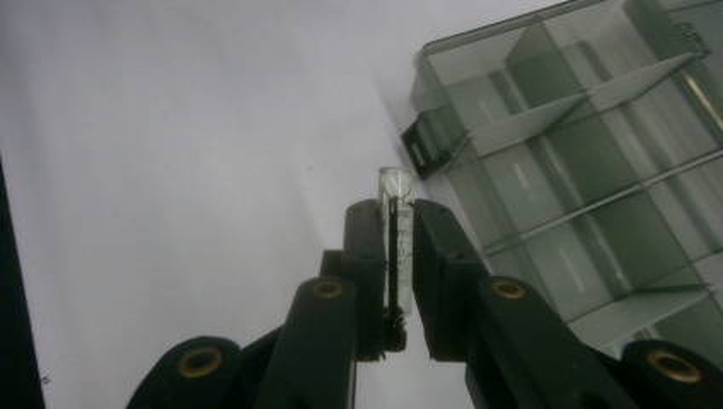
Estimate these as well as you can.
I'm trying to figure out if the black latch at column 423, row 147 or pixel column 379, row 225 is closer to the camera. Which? Pixel column 379, row 225 is the nearer one.
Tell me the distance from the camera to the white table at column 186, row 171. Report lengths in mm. Roughly 190 mm.
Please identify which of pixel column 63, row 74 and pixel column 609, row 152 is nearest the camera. Pixel column 609, row 152 is in front.
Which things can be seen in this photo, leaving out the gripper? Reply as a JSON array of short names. ["small clear tube", "translucent compartment box", "white surface"]
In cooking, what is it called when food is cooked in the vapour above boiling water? Steaming
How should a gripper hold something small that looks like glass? Gently, with light, even pressure
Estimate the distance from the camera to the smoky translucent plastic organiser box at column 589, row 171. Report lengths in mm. The smoky translucent plastic organiser box at column 589, row 171 sits about 184 mm away.
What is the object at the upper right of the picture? A see-through box with compartments
